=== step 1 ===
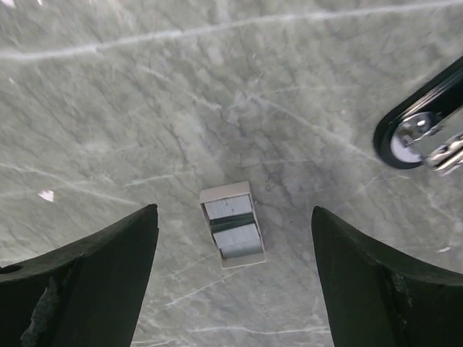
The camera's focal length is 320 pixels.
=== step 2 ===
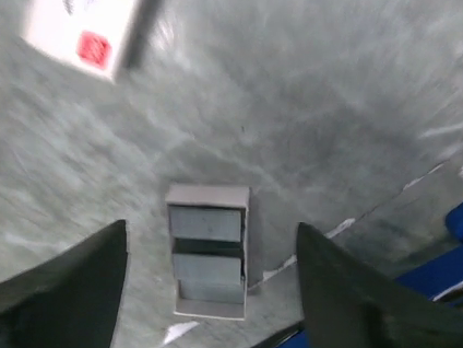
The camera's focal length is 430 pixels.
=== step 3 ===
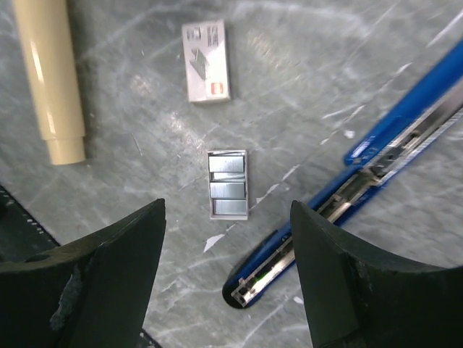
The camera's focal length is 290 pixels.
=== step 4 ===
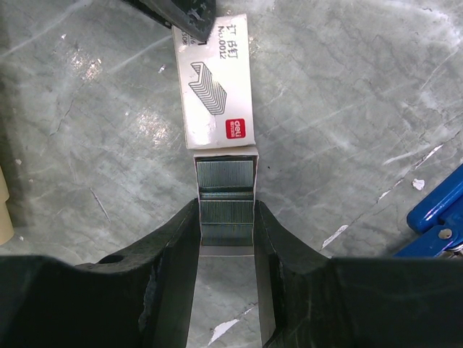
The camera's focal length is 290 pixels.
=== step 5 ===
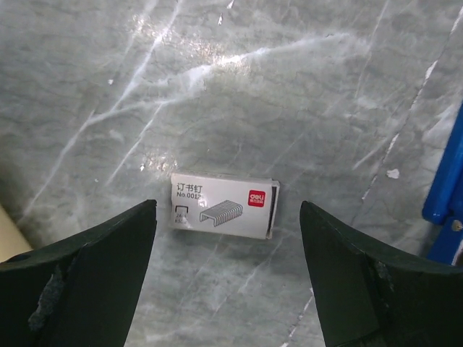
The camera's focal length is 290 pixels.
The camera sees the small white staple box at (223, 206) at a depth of 0.15 meters.
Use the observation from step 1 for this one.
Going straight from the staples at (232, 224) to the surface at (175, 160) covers 0.05 meters.
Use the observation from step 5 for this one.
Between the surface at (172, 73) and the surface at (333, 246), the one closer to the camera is the surface at (333, 246).
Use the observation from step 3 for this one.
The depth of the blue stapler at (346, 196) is 0.19 meters.
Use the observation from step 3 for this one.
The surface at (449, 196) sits 0.21 meters from the camera.
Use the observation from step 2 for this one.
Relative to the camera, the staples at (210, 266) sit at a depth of 0.16 meters.
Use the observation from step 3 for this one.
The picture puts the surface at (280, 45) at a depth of 0.21 meters.
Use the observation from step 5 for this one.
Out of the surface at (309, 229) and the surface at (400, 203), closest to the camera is the surface at (309, 229).
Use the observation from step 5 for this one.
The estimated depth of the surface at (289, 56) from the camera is 0.15 meters.
